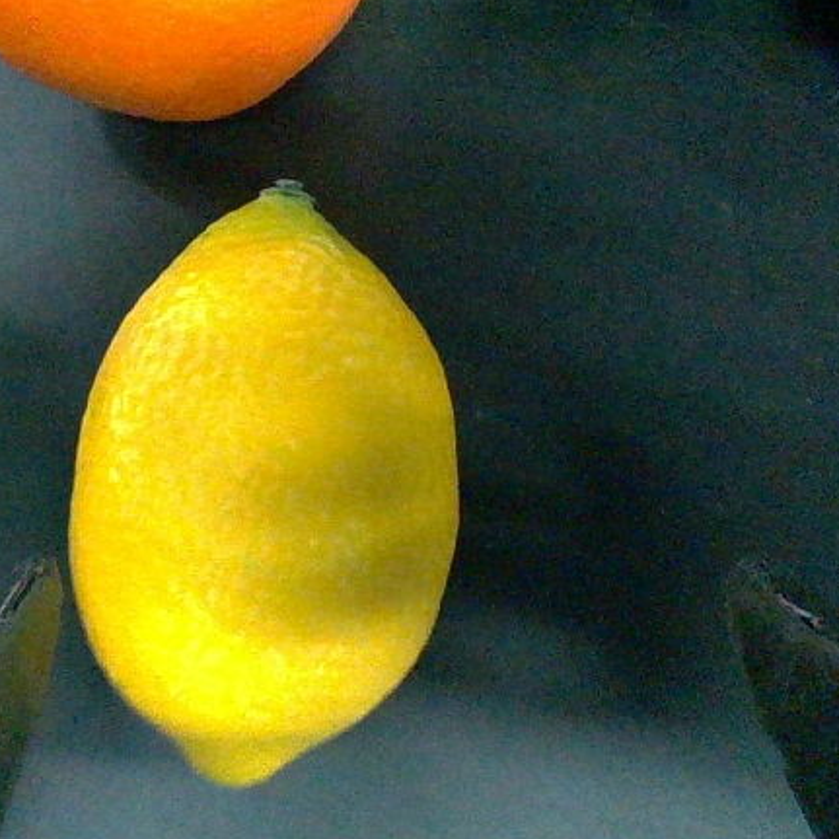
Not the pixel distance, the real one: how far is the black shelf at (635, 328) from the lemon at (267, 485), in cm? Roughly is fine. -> 11 cm
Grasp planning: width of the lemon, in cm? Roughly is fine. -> 7 cm
